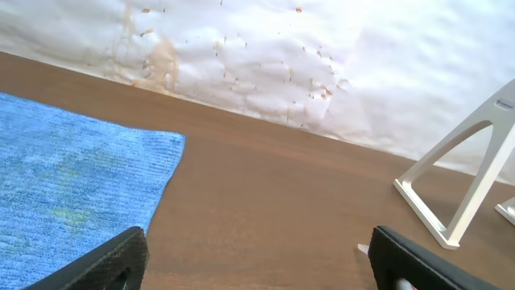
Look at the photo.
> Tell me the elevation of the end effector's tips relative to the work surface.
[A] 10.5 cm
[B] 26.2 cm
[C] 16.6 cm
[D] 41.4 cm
[C]
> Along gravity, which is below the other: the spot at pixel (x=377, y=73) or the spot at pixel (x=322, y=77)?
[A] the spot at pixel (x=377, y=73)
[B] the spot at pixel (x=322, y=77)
[B]
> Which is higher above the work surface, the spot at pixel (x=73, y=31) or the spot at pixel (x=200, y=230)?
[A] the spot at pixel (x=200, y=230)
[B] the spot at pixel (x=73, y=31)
[B]
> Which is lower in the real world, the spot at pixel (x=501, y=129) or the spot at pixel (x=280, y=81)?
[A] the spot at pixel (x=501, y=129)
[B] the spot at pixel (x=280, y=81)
[B]
